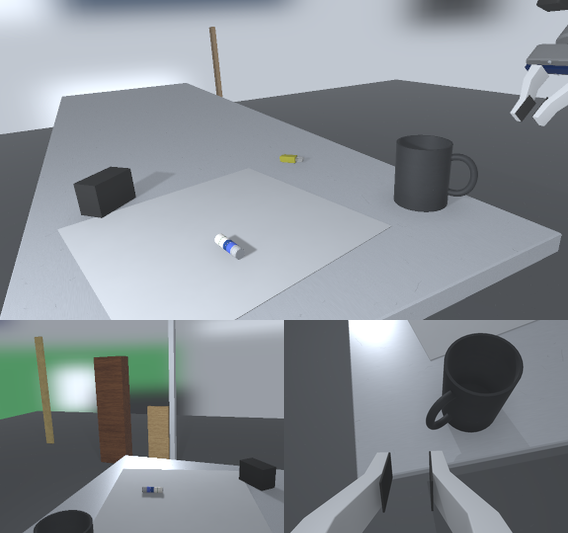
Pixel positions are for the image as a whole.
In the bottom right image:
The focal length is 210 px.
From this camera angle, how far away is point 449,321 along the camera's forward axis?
1.189 ft

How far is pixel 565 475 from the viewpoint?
88.7 cm

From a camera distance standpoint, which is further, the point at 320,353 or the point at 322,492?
the point at 320,353

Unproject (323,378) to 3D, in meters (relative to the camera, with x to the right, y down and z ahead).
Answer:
(-0.546, -0.258, 1.126)

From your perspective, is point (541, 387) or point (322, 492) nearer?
point (541, 387)

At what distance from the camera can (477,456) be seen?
27.2 cm

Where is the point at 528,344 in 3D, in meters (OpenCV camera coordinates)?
(0.164, -0.131, 0.338)

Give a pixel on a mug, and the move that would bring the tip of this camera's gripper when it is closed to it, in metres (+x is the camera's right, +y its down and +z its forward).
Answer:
(478, 374), offset (0.082, -0.096, 0.147)

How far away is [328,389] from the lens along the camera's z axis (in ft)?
3.60

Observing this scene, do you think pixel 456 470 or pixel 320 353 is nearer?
pixel 456 470

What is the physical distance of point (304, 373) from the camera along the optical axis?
114.3 centimetres

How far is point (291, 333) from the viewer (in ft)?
4.13

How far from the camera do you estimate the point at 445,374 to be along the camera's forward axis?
0.21 m

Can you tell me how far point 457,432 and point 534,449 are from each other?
10.6 centimetres

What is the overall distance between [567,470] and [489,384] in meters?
0.83

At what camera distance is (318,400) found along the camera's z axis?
1074mm

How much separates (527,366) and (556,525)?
2.523 ft

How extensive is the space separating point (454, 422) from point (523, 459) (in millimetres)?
769
